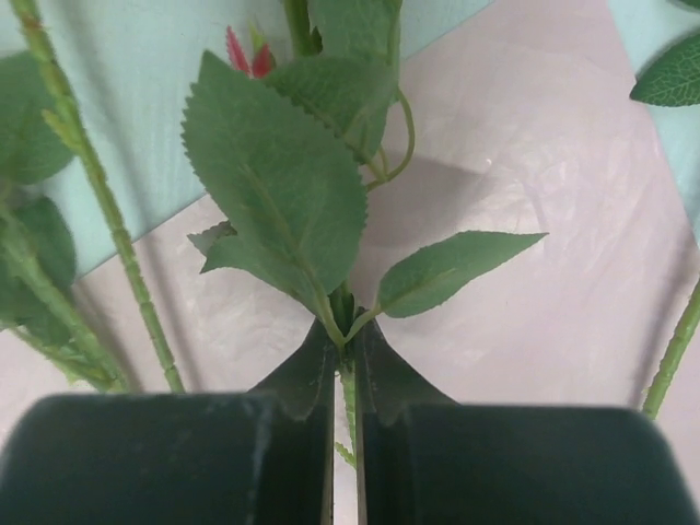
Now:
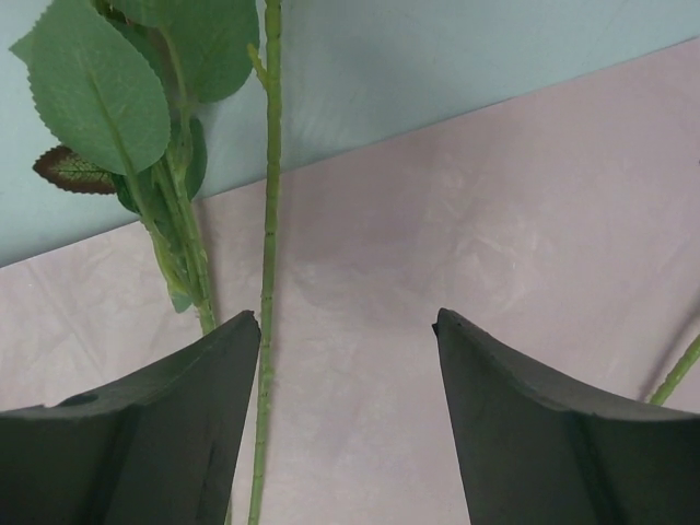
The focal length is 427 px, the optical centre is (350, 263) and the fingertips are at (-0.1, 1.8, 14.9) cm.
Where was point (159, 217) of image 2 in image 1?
[30, 312]
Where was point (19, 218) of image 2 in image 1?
out of view
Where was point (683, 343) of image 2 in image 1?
[672, 318]
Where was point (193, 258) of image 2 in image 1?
[84, 343]
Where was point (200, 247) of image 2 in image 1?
[87, 331]
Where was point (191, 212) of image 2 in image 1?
[74, 294]
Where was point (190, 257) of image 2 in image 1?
[81, 342]
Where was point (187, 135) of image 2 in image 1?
[16, 225]
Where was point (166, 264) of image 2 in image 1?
[56, 356]
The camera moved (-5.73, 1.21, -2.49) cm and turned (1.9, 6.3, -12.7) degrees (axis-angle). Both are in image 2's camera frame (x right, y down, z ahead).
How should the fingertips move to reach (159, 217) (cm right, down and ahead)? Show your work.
In image 1: (30, 312)
Lens distortion: small
Corrected for the turn = (30, 312) rotated by (-1.9, -6.3, 12.7) degrees = (-56, 247)
Disparity in x = -56 − 159 = -215 px
Pixels from centre = -56 − 350 = -406 px
Depth = (focal length × move right − pixels from centre × move ahead) ÷ disparity = (427 × (-5.73) − (-406) × (-2.49)) ÷ (-215) = (-2446.71 − 1010.94) ÷ (-215) = -3457.65 ÷ (-215) = 16.1 cm
Right of the camera = (x − centre x) × depth ÷ focal length = (159 − 350) × 16.1 ÷ 427 = -7.2 cm
Down from the camera = (y − centre y) × depth ÷ focal length = (217 − 263) × 16.1 ÷ 427 = -1.7 cm
From the fingertips = (right, down, depth) − fingertips = (-7.2, -1.7, 16.1) − (-0.1, 1.8, 14.9) = (-7.1, -3.5, 1.2) cm
Would closing now pinch that exact spot? no
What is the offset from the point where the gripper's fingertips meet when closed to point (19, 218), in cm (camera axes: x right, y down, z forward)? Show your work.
In image 1: out of view, so can't triangulate
Depth ≈ 17.2 cm
Right of the camera ≈ -13.5 cm
Down from the camera ≈ -1.8 cm
From the fingertips = (right, down, depth) − fingertips = (-13.5, -1.8, 17.2) − (-0.1, 1.8, 14.9) = (-13.4, -3.6, 2.3) cm
Would closing now pinch that exact spot? no
